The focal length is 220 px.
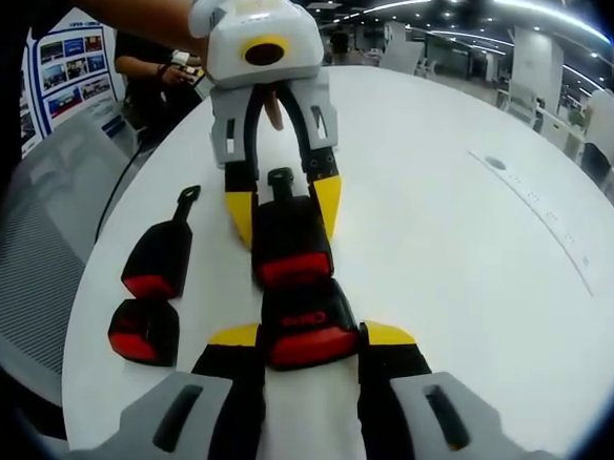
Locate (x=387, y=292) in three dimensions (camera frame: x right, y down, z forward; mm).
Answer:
(55, 42, 140)

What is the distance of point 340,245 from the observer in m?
0.173

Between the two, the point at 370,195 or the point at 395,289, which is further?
the point at 370,195

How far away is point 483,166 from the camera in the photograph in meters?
0.254

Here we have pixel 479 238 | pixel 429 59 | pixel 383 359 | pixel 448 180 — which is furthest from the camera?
pixel 429 59

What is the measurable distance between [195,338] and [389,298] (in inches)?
5.28

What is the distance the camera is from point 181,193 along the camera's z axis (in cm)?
24.0

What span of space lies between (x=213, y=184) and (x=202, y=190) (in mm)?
17

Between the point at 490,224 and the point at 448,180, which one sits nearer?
the point at 490,224

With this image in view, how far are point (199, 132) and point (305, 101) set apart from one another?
40.8cm

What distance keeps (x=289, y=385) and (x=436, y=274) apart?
0.126 m

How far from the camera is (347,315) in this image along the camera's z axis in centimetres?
11.0

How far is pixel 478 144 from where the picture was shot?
11.93 inches

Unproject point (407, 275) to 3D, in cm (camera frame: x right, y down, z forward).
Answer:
(7.2, 3.3, 14.7)

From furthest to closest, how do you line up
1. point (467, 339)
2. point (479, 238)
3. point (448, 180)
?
point (448, 180) → point (479, 238) → point (467, 339)

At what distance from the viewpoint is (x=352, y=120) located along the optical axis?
381 millimetres

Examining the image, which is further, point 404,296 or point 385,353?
point 404,296

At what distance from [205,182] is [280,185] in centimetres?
12.1

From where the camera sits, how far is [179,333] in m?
0.126

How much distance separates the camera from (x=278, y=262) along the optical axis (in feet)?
0.417

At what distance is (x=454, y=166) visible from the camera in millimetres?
253

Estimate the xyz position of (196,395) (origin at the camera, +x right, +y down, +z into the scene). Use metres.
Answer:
(-0.035, 0.053, 0.050)

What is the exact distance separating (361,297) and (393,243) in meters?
0.057
